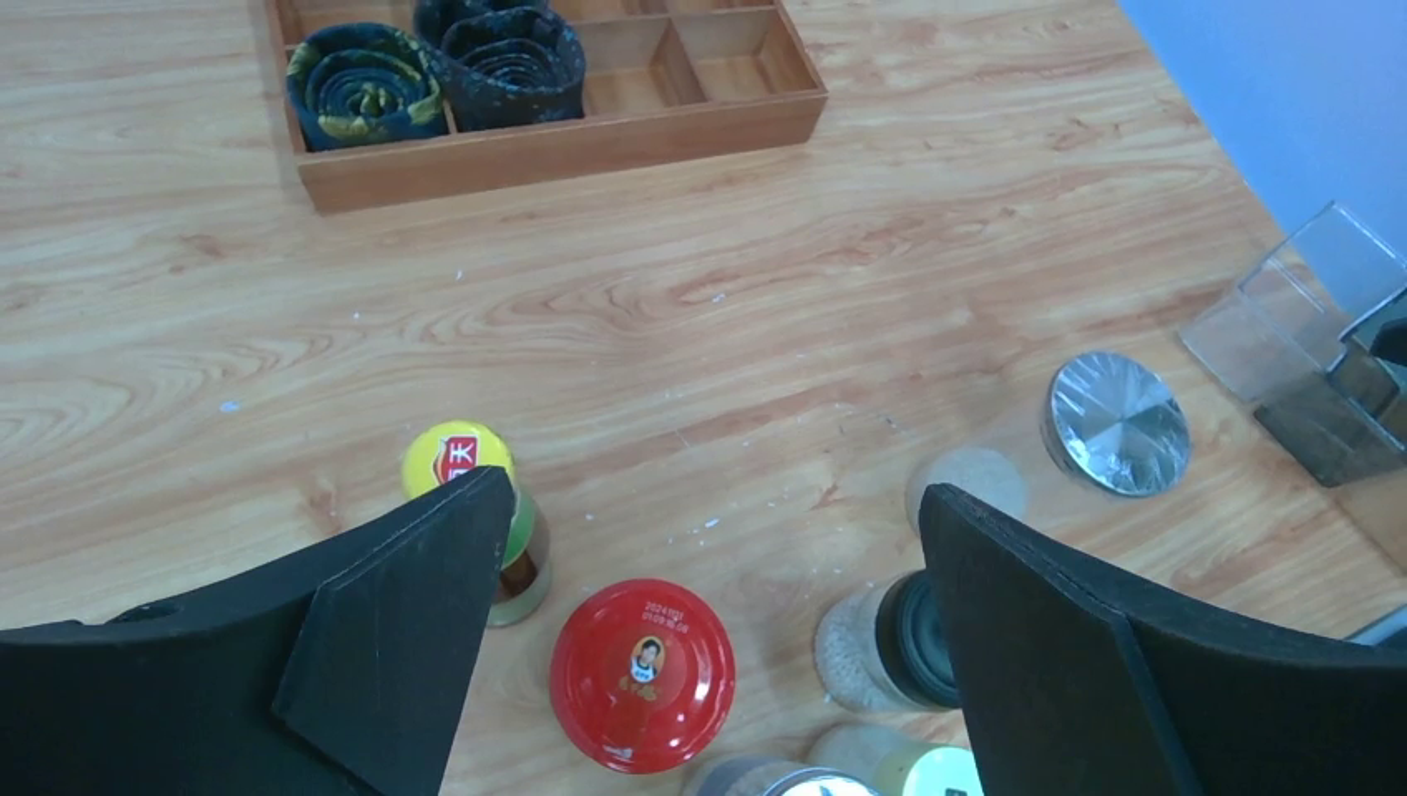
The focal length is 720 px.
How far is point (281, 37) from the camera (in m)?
0.43
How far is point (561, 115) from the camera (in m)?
0.45
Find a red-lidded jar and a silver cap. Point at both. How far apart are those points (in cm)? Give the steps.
Red-lidded jar: pixel (642, 655), depth ≈ 25.2 cm
Silver cap: pixel (1115, 423), depth ≈ 31.1 cm
Difference in the image plane ≈ 21.6 cm
Depth difference = 31.1 - 25.2 = 5.9 cm
Straight-line distance = √(difference in the image plane² + depth difference²) = √(21.6² + 5.9²) = 22.4 cm
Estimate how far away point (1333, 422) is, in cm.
49.0
